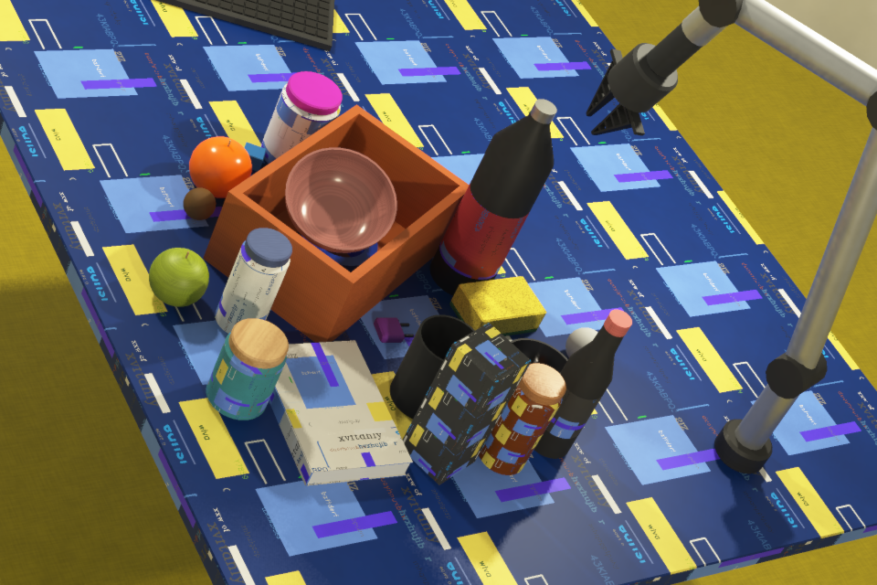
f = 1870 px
Relative to the camera, the book at pixel (335, 416) sits at a depth of 227cm.
Straight-line distance, the jar at pixel (301, 112) to the sponge at pixel (499, 305): 37cm.
The spot at pixel (617, 292) sits 268cm from the camera.
The range from the camera to the spot at pixel (547, 420) is 228cm.
Judging by eye, the sponge at pixel (499, 305) is 251cm from the camera.
Straight-line distance, the spot at pixel (555, 344) to the book at pixel (335, 416): 41cm.
Judging by eye, the jar at pixel (301, 112) is 253cm from the camera.
